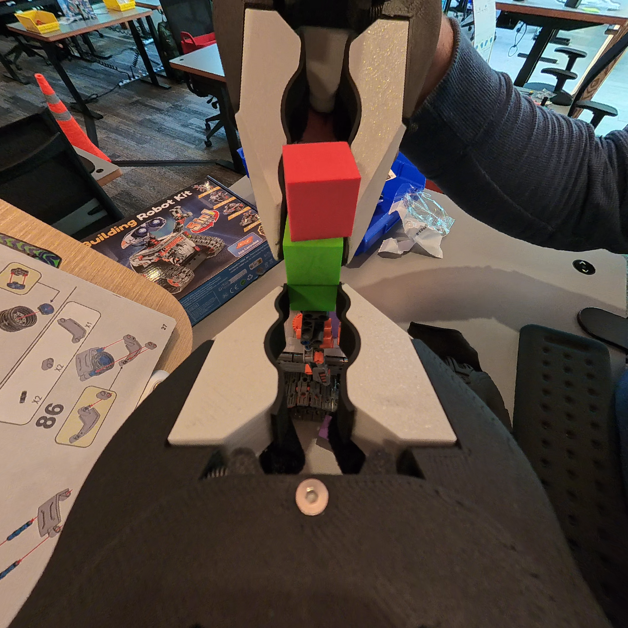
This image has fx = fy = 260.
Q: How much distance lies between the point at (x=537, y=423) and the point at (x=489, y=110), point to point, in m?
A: 0.334 m.
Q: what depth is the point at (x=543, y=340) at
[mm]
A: 371 mm.
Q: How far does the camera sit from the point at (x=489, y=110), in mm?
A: 210 mm.
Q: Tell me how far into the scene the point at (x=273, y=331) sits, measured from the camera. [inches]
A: 3.9 in.
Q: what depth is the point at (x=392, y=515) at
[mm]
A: 47 mm.
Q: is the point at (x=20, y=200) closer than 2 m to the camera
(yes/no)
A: Yes.
